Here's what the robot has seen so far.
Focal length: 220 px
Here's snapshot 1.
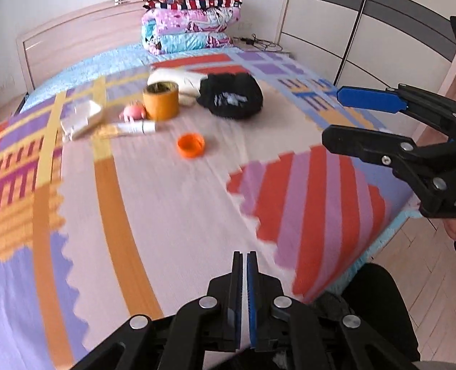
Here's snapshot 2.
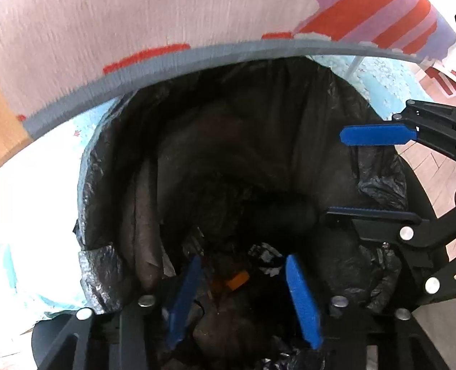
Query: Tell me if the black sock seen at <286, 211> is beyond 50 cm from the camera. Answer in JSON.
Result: {"result": false}
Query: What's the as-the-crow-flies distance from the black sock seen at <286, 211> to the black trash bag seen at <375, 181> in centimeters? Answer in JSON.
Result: {"result_cm": 10.7}
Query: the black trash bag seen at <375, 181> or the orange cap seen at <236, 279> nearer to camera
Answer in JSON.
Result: {"result": "black trash bag"}
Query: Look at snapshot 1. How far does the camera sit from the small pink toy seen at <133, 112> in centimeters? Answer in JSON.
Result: {"result_cm": 25.8}
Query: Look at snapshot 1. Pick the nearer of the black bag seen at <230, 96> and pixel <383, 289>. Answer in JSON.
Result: {"result": "black bag seen at <230, 96>"}
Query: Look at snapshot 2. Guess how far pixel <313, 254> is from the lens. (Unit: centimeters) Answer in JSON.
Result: {"result_cm": 20.8}
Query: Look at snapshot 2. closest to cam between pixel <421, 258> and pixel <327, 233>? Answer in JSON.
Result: {"result": "pixel <421, 258>"}
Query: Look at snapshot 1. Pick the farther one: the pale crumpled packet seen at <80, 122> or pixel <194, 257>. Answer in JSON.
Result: {"result": "pale crumpled packet seen at <80, 122>"}
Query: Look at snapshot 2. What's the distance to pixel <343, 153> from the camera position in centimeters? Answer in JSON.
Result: {"result_cm": 16.9}
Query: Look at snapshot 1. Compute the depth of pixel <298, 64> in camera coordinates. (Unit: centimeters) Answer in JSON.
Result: {"result_cm": 49.6}
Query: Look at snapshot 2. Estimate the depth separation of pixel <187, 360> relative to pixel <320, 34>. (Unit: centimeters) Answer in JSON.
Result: {"result_cm": 2.2}
